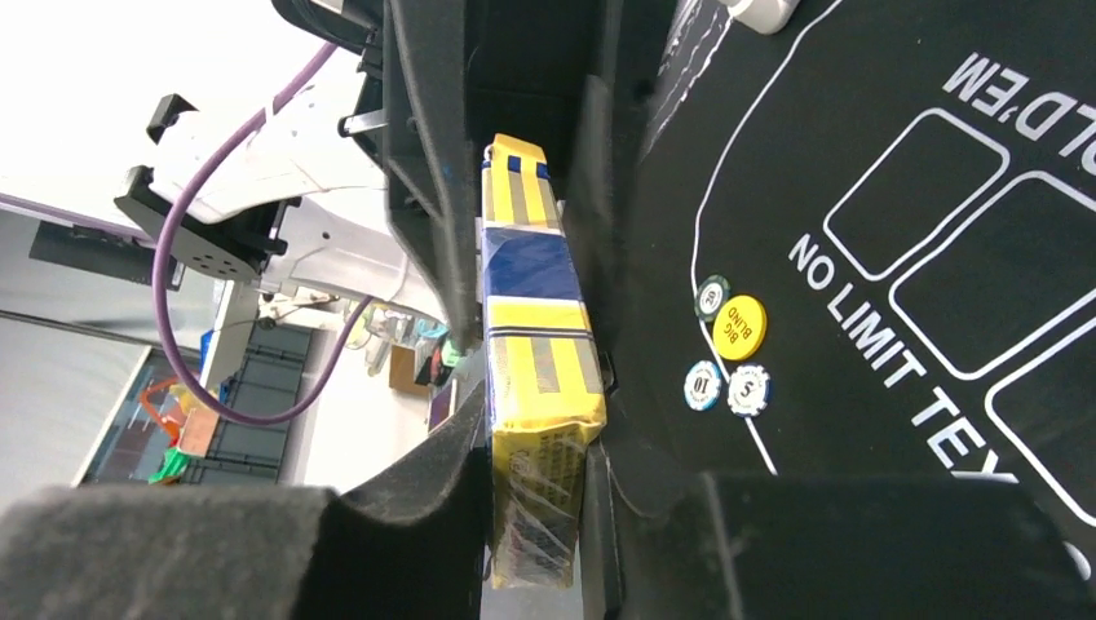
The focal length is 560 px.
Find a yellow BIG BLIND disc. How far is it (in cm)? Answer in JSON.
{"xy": [739, 319], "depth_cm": 42.9}
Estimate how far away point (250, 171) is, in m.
0.358
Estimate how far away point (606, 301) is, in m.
0.172
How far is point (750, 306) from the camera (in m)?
0.424
